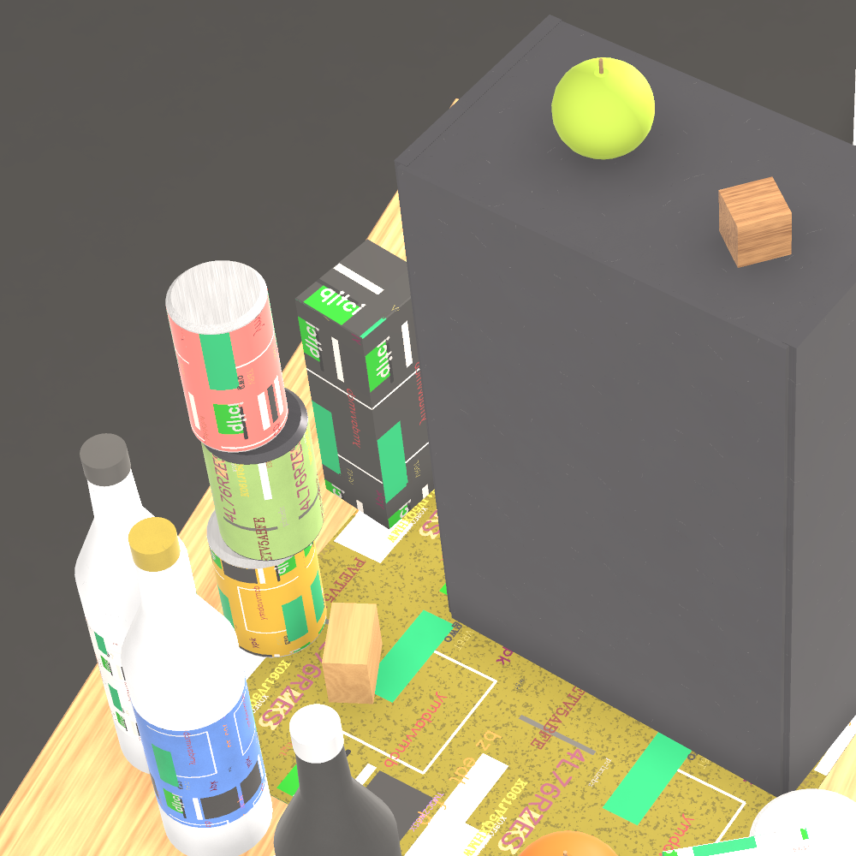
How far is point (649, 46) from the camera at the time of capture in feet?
12.729

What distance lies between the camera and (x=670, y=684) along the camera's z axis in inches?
78.21

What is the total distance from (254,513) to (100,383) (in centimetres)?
159.1

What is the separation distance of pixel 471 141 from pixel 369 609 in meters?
0.414

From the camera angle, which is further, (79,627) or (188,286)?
(79,627)

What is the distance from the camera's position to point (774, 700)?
1916 mm

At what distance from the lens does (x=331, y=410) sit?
6.982 feet

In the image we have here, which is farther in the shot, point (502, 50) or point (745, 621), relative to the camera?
point (502, 50)

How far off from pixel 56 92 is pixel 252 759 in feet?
6.930

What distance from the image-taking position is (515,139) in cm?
180.1

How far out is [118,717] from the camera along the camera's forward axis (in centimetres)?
201.7

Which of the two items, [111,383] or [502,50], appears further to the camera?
[502,50]

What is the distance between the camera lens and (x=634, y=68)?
5.789ft

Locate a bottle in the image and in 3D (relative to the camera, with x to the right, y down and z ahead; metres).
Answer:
[192,706], at (-0.151, 0.178, 1.869)

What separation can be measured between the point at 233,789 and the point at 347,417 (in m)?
0.309

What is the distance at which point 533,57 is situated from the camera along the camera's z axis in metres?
1.850

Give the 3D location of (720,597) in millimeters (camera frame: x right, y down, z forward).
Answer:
(187, 108, 1876)

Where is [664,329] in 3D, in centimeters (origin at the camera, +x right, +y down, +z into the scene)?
(14.0, -5.8, 172.6)
